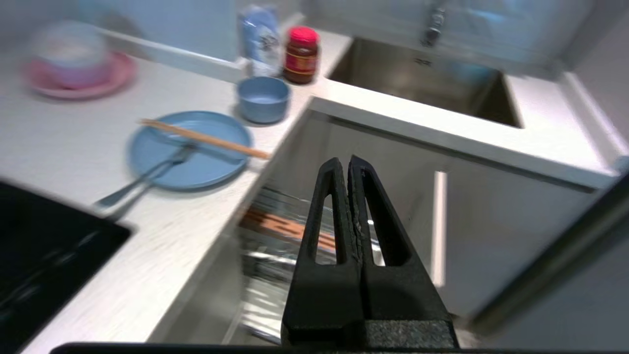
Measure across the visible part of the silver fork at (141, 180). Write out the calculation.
Actual span: about 17.0 cm
Edge pixels: (102, 206), (195, 146)
Span in the image = sqrt((195 - 102)^2 + (206 - 146)^2) = 111 px
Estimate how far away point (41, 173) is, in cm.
49.7
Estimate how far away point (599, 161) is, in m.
0.677
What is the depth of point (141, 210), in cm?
47.1
